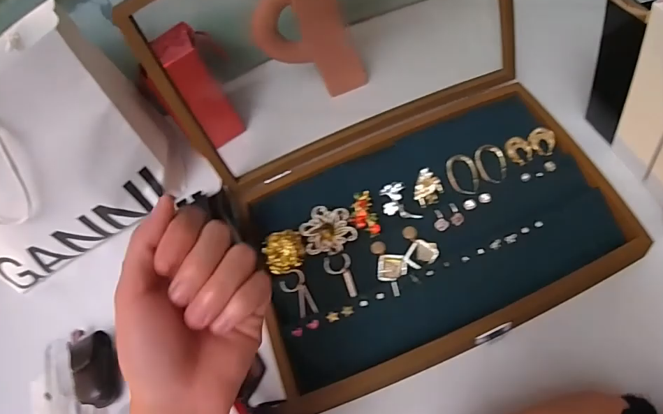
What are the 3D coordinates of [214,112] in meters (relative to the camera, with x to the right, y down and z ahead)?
(-0.154, -0.126, 0.543)

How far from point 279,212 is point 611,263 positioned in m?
0.330

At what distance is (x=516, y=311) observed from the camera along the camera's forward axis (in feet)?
1.048

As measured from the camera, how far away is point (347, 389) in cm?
32.4

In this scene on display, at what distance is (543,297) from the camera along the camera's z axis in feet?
1.053

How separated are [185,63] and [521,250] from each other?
42.5cm

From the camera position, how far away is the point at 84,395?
39.0 cm

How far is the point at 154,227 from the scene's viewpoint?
8.56 inches

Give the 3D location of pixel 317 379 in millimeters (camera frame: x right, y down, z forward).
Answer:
(-13, 141, 332)

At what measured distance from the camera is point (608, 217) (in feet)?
1.149

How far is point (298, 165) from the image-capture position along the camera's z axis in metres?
0.472

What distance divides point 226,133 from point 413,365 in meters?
0.397

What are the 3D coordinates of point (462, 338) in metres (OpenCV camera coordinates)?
(0.104, 0.105, 0.323)

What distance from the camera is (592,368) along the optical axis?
12.50 inches

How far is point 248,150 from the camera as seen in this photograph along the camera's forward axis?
0.565 m
